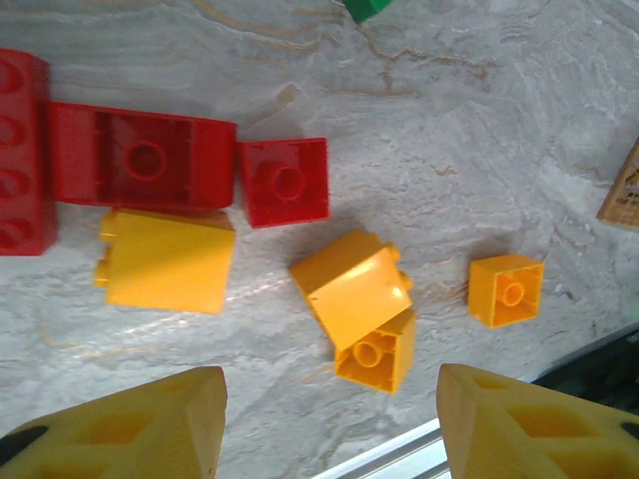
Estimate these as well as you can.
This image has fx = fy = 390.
Suppose the frame gets spun around a half turn. Would the yellow block near 167,261 then be to the left or right of the orange lego near 504,283? Return JSON.
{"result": "right"}
Suppose a robot labels objects in order along a horizontal pass, and the orange lego near 504,283 gets an earlier label than the yellow block near 167,261. Did it start at the left or right? Return JSON.
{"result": "right"}
Is `depth(the orange lego near 504,283) - depth(the yellow block near 167,261)` negative or positive? Return JSON.
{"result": "positive"}
